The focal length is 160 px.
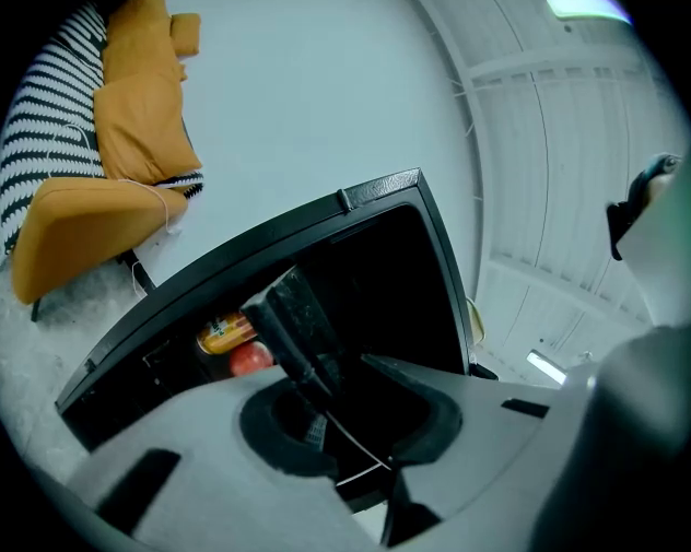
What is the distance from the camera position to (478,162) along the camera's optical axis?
1.197 metres

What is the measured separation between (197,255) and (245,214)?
312 mm

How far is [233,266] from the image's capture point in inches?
4.59

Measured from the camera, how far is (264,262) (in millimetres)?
124

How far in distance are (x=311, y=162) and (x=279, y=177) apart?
168 mm

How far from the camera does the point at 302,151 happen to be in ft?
2.134

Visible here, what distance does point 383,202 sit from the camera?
15.2cm

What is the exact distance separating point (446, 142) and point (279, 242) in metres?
1.577

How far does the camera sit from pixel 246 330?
0.215 meters

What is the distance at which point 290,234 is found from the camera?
0.128 meters

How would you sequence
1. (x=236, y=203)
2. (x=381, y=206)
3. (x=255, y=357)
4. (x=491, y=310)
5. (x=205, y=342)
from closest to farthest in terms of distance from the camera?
1. (x=381, y=206)
2. (x=205, y=342)
3. (x=255, y=357)
4. (x=236, y=203)
5. (x=491, y=310)

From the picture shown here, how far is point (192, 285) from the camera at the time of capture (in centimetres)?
10.6

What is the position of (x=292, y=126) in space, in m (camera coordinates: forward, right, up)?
(0.584, -0.244, 0.689)

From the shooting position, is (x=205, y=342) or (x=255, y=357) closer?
(x=205, y=342)

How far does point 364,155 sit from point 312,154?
0.950ft

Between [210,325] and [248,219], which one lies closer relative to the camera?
[210,325]

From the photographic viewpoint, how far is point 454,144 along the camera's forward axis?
3.301 ft

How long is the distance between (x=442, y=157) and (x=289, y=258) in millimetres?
1472

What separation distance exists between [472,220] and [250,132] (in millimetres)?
1979

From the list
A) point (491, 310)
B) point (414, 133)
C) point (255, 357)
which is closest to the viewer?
point (255, 357)

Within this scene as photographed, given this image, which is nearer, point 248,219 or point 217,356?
point 217,356

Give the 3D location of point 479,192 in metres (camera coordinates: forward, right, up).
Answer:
(1.347, 1.411, 0.878)

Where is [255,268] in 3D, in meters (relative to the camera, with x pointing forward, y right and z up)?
(0.122, -0.072, 0.006)
